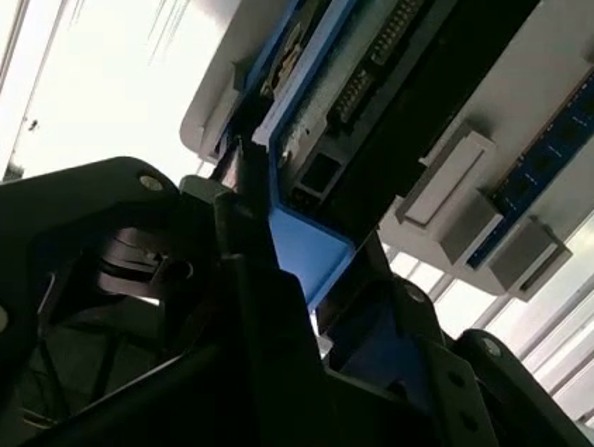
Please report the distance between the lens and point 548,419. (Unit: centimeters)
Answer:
About 10.4 centimeters.
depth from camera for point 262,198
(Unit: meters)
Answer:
About 0.120 meters.
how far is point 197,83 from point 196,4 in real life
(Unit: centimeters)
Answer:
About 3.5 centimeters.
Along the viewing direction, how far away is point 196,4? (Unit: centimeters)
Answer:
About 24.6 centimeters.
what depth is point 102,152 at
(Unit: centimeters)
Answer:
About 27.7 centimeters.
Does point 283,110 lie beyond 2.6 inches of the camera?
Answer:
Yes.
